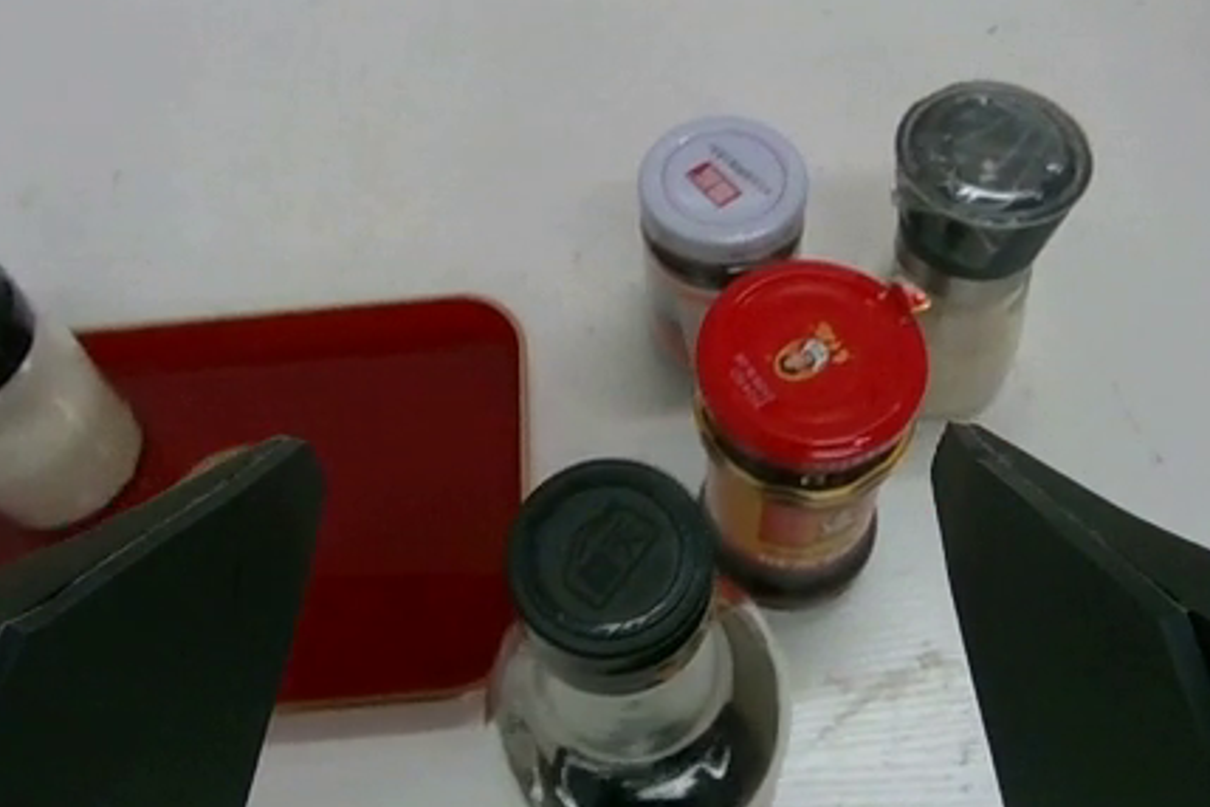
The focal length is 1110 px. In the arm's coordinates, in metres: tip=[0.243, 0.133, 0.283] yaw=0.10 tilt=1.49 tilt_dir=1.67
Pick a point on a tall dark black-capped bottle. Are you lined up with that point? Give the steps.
Tall dark black-capped bottle: at (638, 687)
Where the gripper would land if lowered straight down: (633, 519)
Error right in the picture: about -0.001 m
Error up in the picture: about -0.019 m
Picture right, in the arm's axes = (cos(yaw), sin(yaw)) = (cos(0.10), sin(0.10)) = (0.995, 0.100)
Picture up, in the arm's axes = (-sin(yaw), cos(yaw)) = (-0.100, 0.995)
Move = error right * picture right + error up * picture up = -0.001 * (0.995, 0.100) + (-0.019) * (-0.100, 0.995) = (0.001, -0.019) m
Goal = tip + move = (0.243, 0.133) + (0.001, -0.019) = (0.244, 0.114) m
Length of the move = sqrt(0.001^2 + (-0.019)^2) = 0.019 m
Lined up (within 0.02 m)? 0.019 < 0.02, so yes
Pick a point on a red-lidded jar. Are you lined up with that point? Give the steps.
Red-lidded jar: at (813, 368)
Where the gripper would land if lowered straight down: (633, 519)
Error right in the picture: about 0.041 m
Error up in the picture: about 0.095 m
Picture right, in the arm's axes = (cos(yaw), sin(yaw)) = (cos(0.10), sin(0.10)) = (0.995, 0.100)
Picture up, in the arm's axes = (-sin(yaw), cos(yaw)) = (-0.100, 0.995)
Move = error right * picture right + error up * picture up = 0.041 * (0.995, 0.100) + 0.095 * (-0.100, 0.995) = (0.031, 0.099) m
Goal = tip + move = (0.243, 0.133) + (0.031, 0.099) = (0.274, 0.232) m
Length of the move = sqrt(0.031^2 + 0.099^2) = 0.104 m
Lined up (within 0.02 m)? 0.104 >= 0.02, so no
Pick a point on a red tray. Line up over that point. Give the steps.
Red tray: at (401, 390)
Where the gripper would land if lowered straight down: (633, 519)
Error right in the picture: about -0.117 m
Error up in the picture: about 0.175 m
Picture right, in the arm's axes = (cos(yaw), sin(yaw)) = (cos(0.10), sin(0.10)) = (0.995, 0.100)
Picture up, in the arm's axes = (-sin(yaw), cos(yaw)) = (-0.100, 0.995)
Move = error right * picture right + error up * picture up = -0.117 * (0.995, 0.100) + 0.175 * (-0.100, 0.995) = (-0.134, 0.162) m
Goal = tip + move = (0.243, 0.133) + (-0.134, 0.162) = (0.109, 0.295) m
Length of the move = sqrt((-0.134)^2 + 0.162^2) = 0.210 m
Lined up already (within 0.02 m)? 0.210 >= 0.02, so no
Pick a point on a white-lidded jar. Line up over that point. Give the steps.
White-lidded jar: at (726, 184)
Where the gripper would land if lowered straight down: (633, 519)
Error right in the picture: about 0.020 m
Error up in the picture: about 0.199 m
Picture right, in the arm's axes = (cos(yaw), sin(yaw)) = (cos(0.10), sin(0.10)) = (0.995, 0.100)
Picture up, in the arm's axes = (-sin(yaw), cos(yaw)) = (-0.100, 0.995)
Move = error right * picture right + error up * picture up = 0.020 * (0.995, 0.100) + 0.199 * (-0.100, 0.995) = (0.000, 0.200) m
Goal = tip + move = (0.243, 0.133) + (0.000, 0.200) = (0.243, 0.333) m
Length of the move = sqrt(0.000^2 + 0.200^2) = 0.200 m
Lined up already (within 0.02 m)? 0.200 >= 0.02, so no
